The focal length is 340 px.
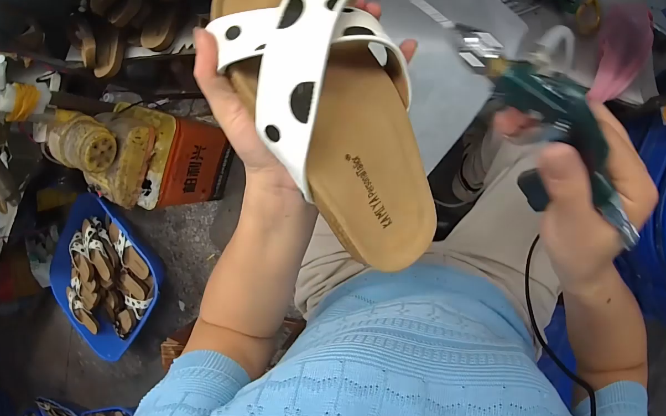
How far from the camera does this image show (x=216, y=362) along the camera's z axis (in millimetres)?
265

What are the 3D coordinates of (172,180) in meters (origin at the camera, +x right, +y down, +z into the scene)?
(-0.398, -0.066, 0.780)

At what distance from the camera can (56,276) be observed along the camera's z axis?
3.602ft

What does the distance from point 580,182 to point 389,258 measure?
13.3 centimetres

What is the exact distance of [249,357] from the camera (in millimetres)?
302

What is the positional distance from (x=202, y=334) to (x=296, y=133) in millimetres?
250

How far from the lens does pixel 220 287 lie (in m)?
0.308

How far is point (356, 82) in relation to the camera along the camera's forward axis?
0.681ft

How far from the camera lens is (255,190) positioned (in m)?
0.236

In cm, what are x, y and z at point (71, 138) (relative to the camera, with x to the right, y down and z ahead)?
(-55.8, -14.7, 56.3)

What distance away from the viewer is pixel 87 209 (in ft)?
3.456

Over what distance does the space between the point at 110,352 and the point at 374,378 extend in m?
1.396

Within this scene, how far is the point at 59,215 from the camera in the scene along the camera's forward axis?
1126 millimetres

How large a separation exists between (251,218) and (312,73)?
0.412 ft

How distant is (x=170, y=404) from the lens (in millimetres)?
202

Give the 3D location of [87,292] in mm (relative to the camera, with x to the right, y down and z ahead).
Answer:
(-938, 338, 1039)
